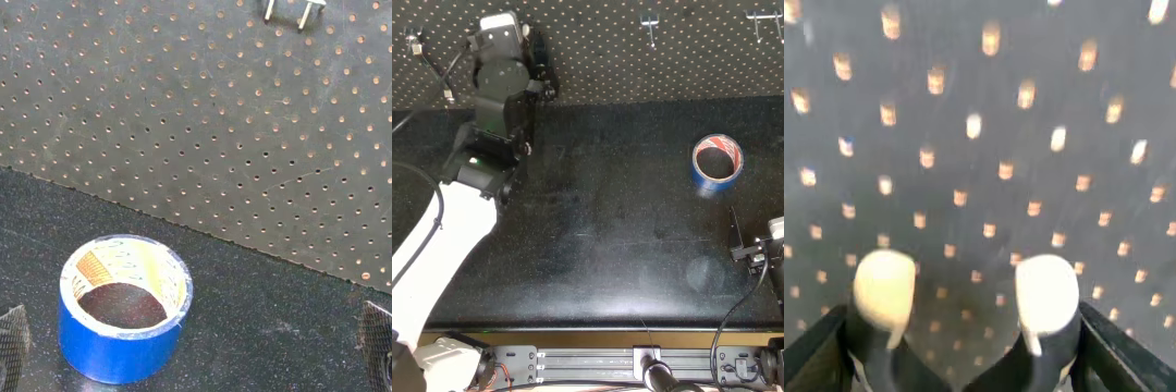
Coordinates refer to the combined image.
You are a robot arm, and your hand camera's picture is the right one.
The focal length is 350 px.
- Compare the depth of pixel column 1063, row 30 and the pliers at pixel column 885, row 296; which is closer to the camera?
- The pliers at pixel column 885, row 296 is in front.
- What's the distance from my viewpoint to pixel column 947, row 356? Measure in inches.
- Pixel column 947, row 356 sits about 7.0 in away.
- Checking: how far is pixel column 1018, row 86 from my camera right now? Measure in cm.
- 11.1 cm from the camera.
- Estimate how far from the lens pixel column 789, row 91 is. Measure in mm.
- Roughly 108 mm from the viewpoint.
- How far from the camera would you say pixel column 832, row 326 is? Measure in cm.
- Looks like 8.6 cm.
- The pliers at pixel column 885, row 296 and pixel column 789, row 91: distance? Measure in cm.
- Just about 7.7 cm.
